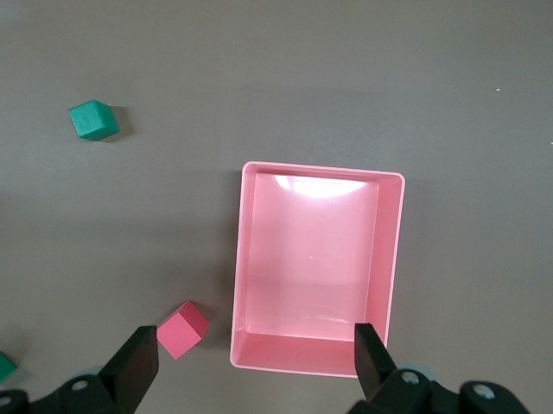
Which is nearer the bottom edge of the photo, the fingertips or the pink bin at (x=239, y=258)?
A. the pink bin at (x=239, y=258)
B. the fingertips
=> B
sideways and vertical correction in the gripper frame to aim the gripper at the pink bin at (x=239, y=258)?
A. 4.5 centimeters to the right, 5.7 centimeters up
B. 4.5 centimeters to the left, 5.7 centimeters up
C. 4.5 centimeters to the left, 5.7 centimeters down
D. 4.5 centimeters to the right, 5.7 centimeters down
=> C
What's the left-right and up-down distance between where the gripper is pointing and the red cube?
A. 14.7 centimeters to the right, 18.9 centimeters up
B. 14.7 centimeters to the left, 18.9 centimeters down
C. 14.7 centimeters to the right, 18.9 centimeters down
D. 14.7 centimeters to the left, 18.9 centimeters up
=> B
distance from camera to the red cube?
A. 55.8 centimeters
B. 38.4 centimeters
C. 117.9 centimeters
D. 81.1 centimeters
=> A
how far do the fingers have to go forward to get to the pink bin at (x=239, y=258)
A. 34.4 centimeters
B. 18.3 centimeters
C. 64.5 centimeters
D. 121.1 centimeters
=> A
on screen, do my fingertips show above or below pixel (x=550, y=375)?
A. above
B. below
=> A
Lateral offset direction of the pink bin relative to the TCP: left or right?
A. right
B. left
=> B
